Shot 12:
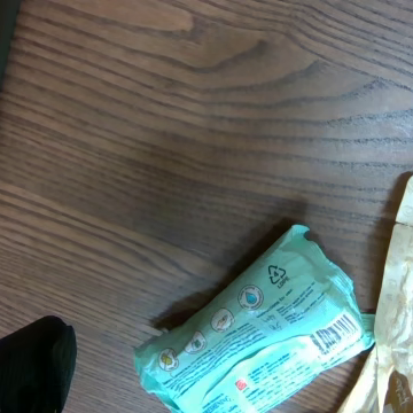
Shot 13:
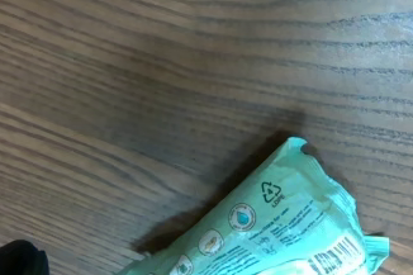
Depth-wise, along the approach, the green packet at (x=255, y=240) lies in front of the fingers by 0.076 meters.
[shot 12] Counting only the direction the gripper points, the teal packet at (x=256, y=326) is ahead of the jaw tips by 0.076 meters.
